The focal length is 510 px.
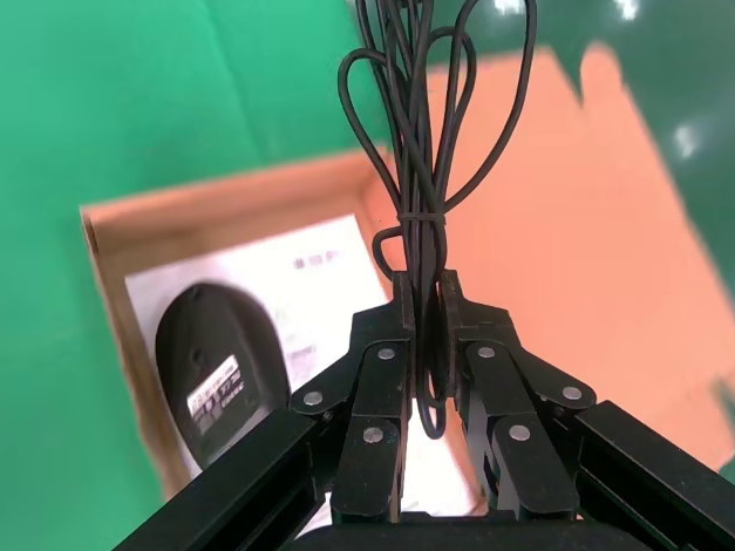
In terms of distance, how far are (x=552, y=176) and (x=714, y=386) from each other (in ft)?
0.632

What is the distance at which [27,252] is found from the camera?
27.2 cm

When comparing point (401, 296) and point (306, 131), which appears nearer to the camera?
point (401, 296)

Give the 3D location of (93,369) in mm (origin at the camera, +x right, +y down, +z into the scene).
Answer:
(-139, 48, 266)

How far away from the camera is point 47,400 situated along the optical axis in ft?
0.836

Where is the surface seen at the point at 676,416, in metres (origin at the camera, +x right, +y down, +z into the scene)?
(0.208, 0.095, 0.330)

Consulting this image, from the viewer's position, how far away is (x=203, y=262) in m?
0.294

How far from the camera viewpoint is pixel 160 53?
0.334 meters

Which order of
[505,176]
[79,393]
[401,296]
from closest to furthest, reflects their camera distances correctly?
1. [401,296]
2. [79,393]
3. [505,176]

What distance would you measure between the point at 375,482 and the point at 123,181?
27.8 centimetres

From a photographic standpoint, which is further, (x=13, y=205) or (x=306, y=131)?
(x=306, y=131)

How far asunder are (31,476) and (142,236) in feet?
0.413

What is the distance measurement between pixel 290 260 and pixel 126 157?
4.40 inches

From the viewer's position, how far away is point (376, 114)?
37.3 centimetres

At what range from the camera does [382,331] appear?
12.6 centimetres

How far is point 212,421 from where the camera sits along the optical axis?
0.252m

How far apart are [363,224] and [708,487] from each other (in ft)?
0.922

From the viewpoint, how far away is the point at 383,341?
0.396 feet

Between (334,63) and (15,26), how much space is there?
0.643 ft

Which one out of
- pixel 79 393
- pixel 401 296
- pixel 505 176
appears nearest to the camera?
pixel 401 296

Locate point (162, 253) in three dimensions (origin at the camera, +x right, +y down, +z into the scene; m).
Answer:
(-0.113, -0.012, 0.288)

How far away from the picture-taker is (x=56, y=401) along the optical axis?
0.256 metres

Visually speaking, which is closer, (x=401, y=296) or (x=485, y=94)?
(x=401, y=296)
